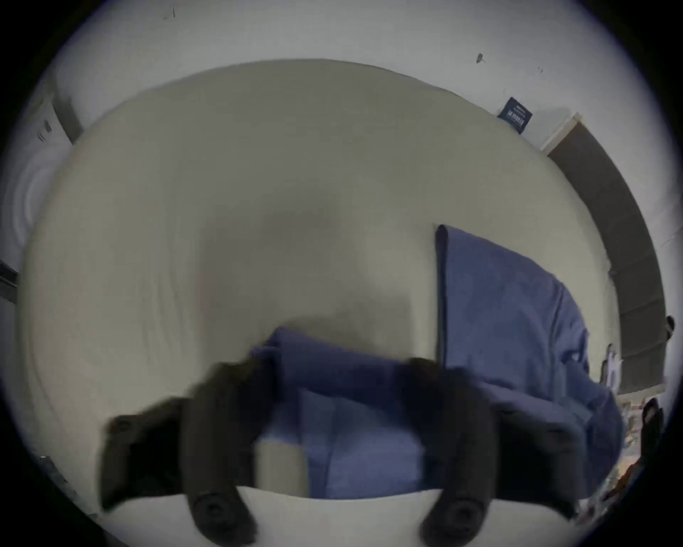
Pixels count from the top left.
When you look at this picture and think about how far things are from the camera, which would you say is nearer, point (395, 241) or point (514, 229)?
(1) point (395, 241)
(2) point (514, 229)
1
When you look at this picture and think about how far things are from the camera, which would you say is nearer, point (398, 175) or point (194, 227)?
(1) point (398, 175)
(2) point (194, 227)
2
When you look at this picture and think about how far things are from the camera, which would you say is nearer, point (413, 102) or point (417, 191)?
(1) point (417, 191)
(2) point (413, 102)
1
how far away is point (282, 197) from the camera in this shot
(1) 154 millimeters
(2) 306 millimeters
1
How far are point (282, 197) and point (398, 175) from each other?
(1) 207 millimeters
(2) 117 millimeters
(3) 369 millimeters
2
